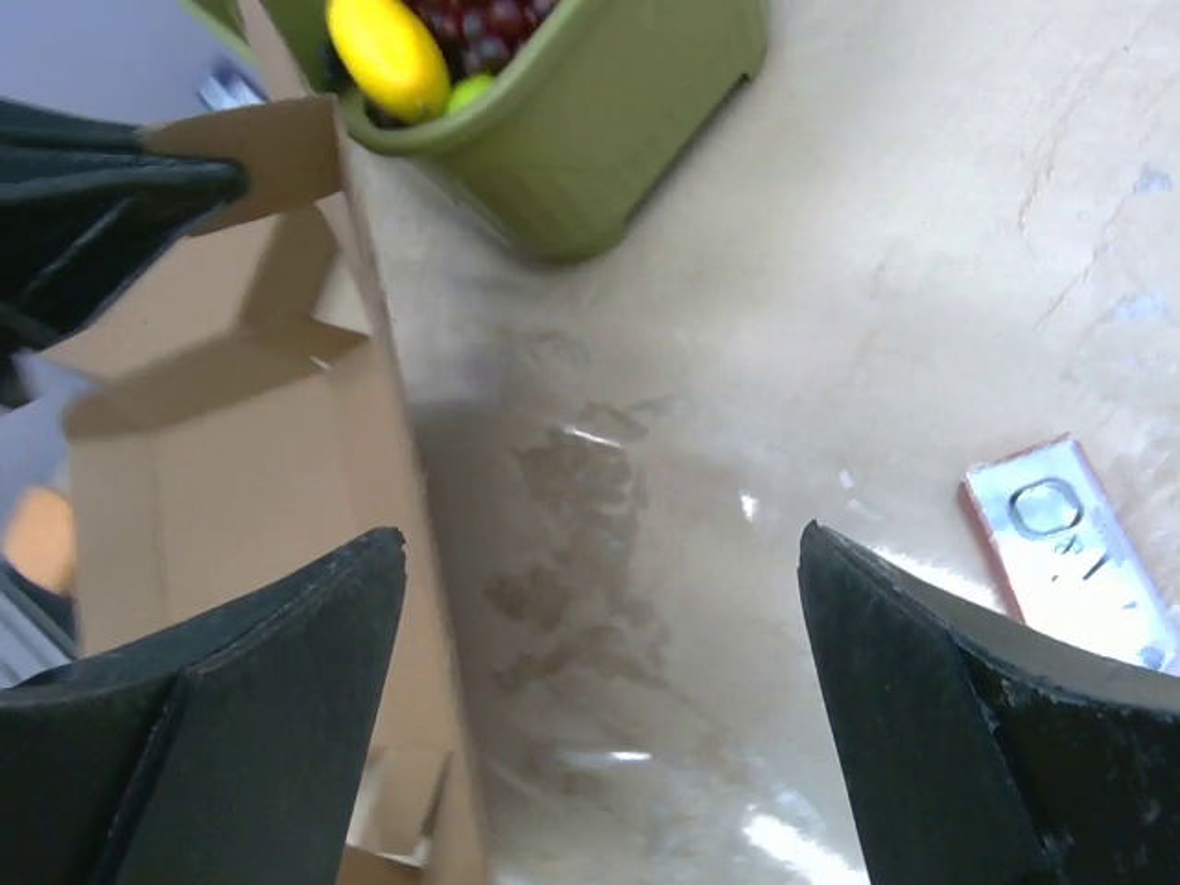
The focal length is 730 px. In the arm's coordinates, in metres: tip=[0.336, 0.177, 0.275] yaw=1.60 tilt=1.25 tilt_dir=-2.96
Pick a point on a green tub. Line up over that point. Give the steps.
Green tub: at (579, 128)
Spot straight below the gripper: (807, 644)
Error right in the picture ~ -0.075 m
Error up in the picture ~ 0.258 m
Picture right, in the arm's axes = (cos(yaw), sin(yaw)) = (cos(1.60), sin(1.60)) = (-0.029, 1.000)
Picture up, in the arm's axes = (-sin(yaw), cos(yaw)) = (-1.000, -0.029)
Move = error right * picture right + error up * picture up = -0.075 * (-0.029, 1.000) + 0.258 * (-1.000, -0.029) = (-0.256, -0.082) m
Target = tip + move = (0.336, 0.177) + (-0.256, -0.082) = (0.080, 0.095) m
Distance to move = sqrt((-0.256)**2 + (-0.082)**2) = 0.269 m
Lined up before the move (within 0.02 m)? 0.269 >= 0.02, so no
